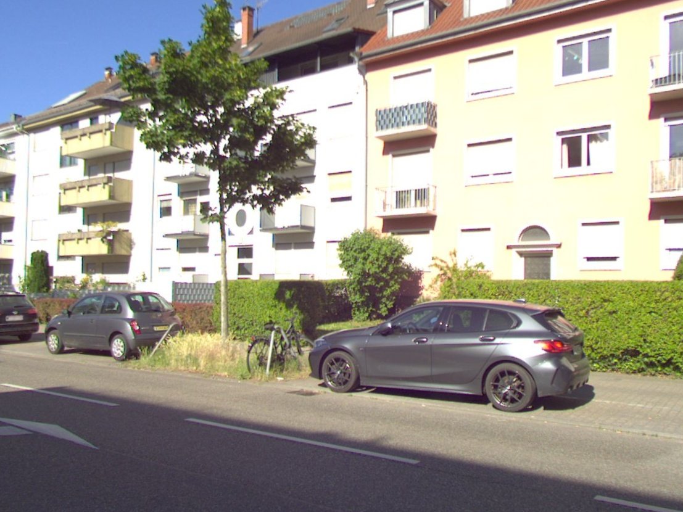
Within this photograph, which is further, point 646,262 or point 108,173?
point 108,173

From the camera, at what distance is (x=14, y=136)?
40.6 metres

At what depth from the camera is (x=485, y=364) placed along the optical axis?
816 centimetres

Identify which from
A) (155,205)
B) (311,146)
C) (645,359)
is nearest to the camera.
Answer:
(645,359)

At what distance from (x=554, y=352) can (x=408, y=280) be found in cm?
1516

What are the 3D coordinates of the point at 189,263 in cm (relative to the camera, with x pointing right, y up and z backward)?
(-758, -37, -3053)

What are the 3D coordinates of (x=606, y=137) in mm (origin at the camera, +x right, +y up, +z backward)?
(8437, 3649, -19788)

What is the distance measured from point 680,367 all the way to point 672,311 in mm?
1049

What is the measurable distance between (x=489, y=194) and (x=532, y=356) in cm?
1411

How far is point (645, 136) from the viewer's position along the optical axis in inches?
734

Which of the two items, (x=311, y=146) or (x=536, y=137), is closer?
(x=311, y=146)

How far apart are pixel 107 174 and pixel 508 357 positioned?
102 feet

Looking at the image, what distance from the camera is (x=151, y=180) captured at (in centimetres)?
3225

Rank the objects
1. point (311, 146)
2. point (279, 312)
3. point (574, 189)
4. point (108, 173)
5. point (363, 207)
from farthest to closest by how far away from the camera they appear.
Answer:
point (108, 173) > point (363, 207) > point (574, 189) > point (279, 312) > point (311, 146)

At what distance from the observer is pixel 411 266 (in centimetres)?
2317

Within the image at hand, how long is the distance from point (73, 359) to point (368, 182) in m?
13.5

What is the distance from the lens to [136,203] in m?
33.0

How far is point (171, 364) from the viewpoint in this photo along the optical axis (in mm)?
12079

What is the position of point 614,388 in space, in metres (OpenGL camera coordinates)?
(4.46, -2.12, -10.07)

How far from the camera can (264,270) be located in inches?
1076

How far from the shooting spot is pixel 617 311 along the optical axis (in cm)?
1166

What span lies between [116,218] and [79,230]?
11.4ft

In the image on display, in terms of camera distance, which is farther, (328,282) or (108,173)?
(108,173)
